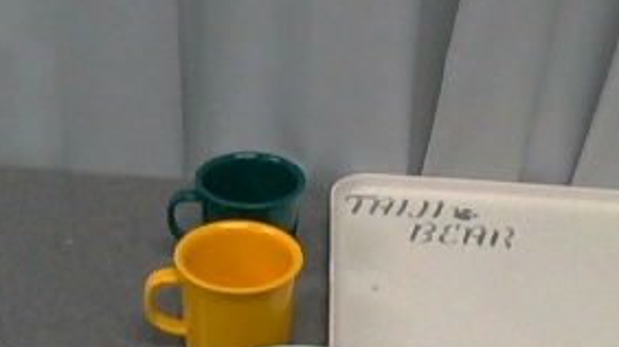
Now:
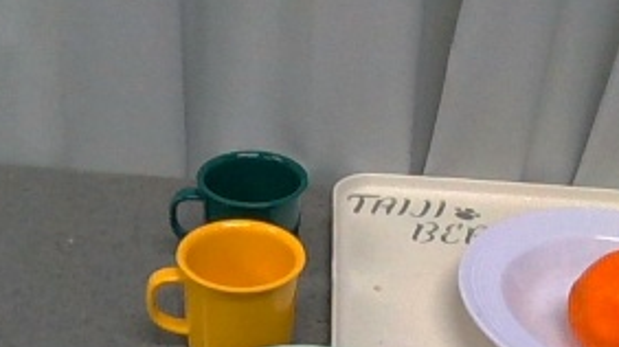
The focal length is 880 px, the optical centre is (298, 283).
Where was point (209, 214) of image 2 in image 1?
[207, 214]
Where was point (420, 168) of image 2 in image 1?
[417, 168]
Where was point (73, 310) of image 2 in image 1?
[71, 311]
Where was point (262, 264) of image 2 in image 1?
[259, 265]
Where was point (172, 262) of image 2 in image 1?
[170, 263]
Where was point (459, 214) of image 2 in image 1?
[457, 214]
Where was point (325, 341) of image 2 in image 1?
[323, 342]
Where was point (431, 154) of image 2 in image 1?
[428, 155]
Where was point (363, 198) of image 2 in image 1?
[361, 199]
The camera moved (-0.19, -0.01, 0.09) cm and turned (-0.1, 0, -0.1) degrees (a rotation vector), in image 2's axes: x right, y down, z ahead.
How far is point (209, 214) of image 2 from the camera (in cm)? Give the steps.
Match in image 1: (207, 214)
Lens distortion: small
Without the rotation = (207, 214) rotated by (0.1, 0, 0.1) degrees = (207, 212)
Disparity in x = 207 − 209 = -2 px, too small to triangulate
Depth by eye ≈ 58.6 cm
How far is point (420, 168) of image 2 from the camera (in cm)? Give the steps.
Match in image 1: (417, 168)
Lens distortion: small
Without the rotation = (417, 168) rotated by (0.1, 0, 0.1) degrees = (417, 167)
Disparity in x = 417 − 420 = -3 px, too small to triangulate
Depth by eye ≈ 73.8 cm
